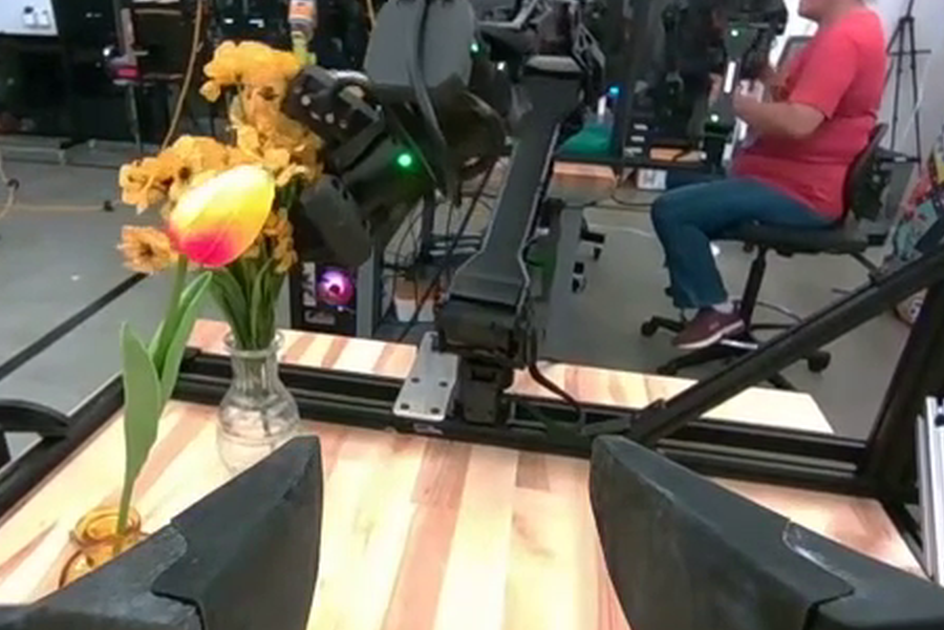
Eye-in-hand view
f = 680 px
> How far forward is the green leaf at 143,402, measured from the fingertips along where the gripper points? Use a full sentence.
The remaining forward travel before the fingers are even with the green leaf at 143,402 is 18.5 centimeters.
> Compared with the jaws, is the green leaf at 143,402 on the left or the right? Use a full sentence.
To bring the tool in line with the green leaf at 143,402, nudge it left.
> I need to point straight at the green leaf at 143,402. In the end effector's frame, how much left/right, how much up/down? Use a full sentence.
The alignment correction needed for the green leaf at 143,402 in gripper coordinates is 12.5 centimeters left and 7.1 centimeters down.
